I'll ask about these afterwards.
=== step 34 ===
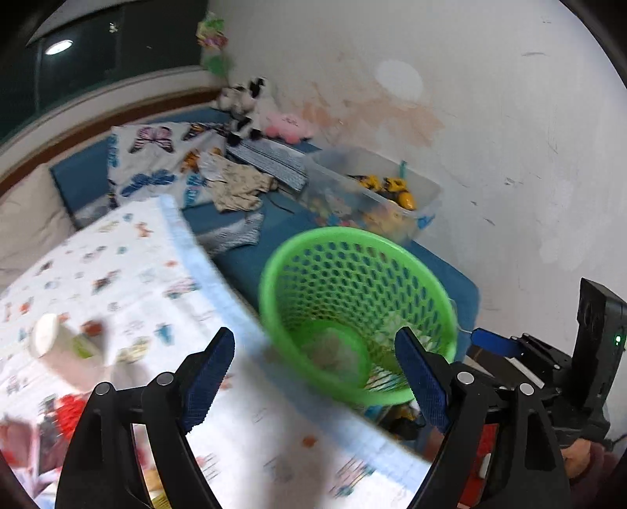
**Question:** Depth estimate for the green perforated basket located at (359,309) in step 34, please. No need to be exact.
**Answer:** Looking through the camera, the green perforated basket located at (359,309) in step 34 is about 19 inches away.

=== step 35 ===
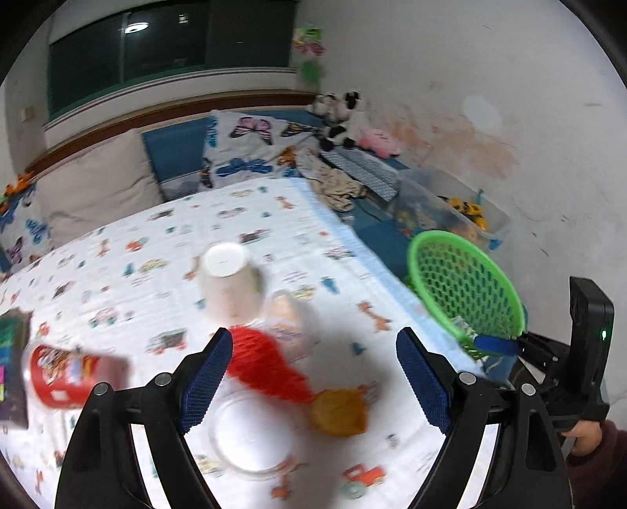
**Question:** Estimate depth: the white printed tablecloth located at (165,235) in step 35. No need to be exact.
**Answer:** The white printed tablecloth located at (165,235) in step 35 lies at roughly 14 inches from the camera.

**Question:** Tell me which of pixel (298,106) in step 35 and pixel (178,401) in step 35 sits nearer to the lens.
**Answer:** In the comparison between pixel (298,106) in step 35 and pixel (178,401) in step 35, the closer to the camera is pixel (178,401) in step 35.

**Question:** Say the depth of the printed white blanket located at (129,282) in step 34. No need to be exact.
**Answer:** Seen from the camera, the printed white blanket located at (129,282) in step 34 lies at a depth of 11 inches.

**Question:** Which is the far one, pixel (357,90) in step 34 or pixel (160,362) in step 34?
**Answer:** Given pixel (357,90) in step 34 and pixel (160,362) in step 34, the farther one from the lens is pixel (357,90) in step 34.

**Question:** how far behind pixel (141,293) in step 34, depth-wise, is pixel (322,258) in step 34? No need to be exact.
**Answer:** The depth of pixel (322,258) in step 34 minus the depth of pixel (141,293) in step 34 comes out to 5 inches.

